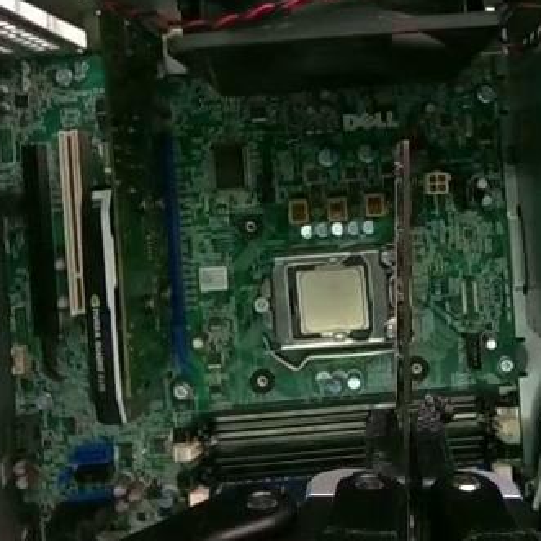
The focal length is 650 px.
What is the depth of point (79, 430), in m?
0.311
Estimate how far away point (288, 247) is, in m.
0.314
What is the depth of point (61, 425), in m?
0.311
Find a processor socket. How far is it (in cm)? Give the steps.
Location: (330, 296)
Endpoints: (327, 254), (334, 347)
Span in the image = √((334 − 327)² + (347 − 254)²) = 93 px
Real span ≈ 4.5 cm
Distance from the camera = focal length × real span / span in the image = 650 × 4.5 / 93 = 31.5 cm
